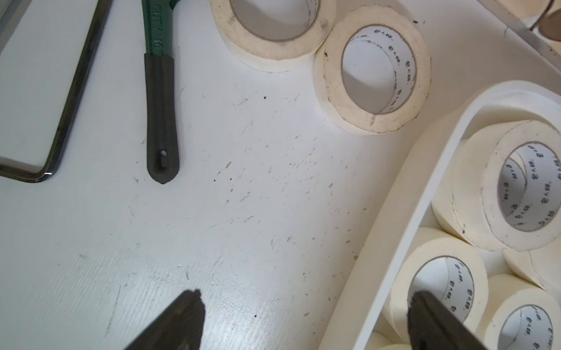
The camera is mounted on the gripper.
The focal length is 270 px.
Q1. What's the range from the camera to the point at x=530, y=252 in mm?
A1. 281

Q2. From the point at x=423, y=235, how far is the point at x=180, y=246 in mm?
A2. 245

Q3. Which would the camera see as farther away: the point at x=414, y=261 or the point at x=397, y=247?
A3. point at x=414, y=261

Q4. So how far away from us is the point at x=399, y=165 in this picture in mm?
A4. 291

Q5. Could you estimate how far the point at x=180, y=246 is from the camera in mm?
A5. 274

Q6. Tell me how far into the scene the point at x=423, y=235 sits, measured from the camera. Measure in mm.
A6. 274

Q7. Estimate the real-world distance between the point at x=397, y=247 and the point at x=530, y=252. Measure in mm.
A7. 210

